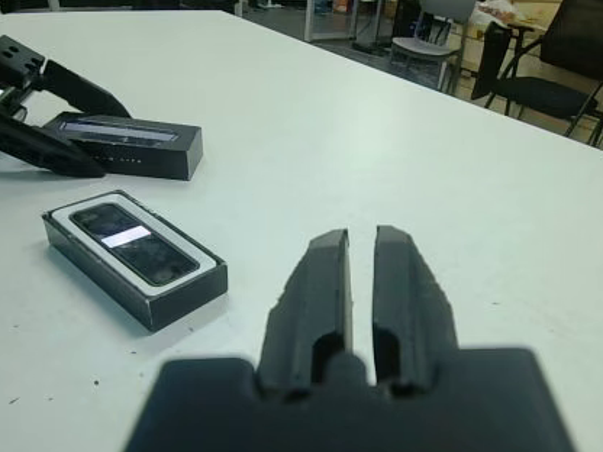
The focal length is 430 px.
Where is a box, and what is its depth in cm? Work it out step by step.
Position in the image: (144, 261)
Opposite edges: (104, 289), (164, 220)
Span in pixels = sqrt((164 - 104)**2 + (289 - 220)**2) = 91 px
Real span ~ 5.2 cm
Depth = focal length * real span / span in pixels = 430 * 5.2 / 91 = 24.6 cm
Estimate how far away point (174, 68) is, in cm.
56.4
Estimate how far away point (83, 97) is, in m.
0.35
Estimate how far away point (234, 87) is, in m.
0.54
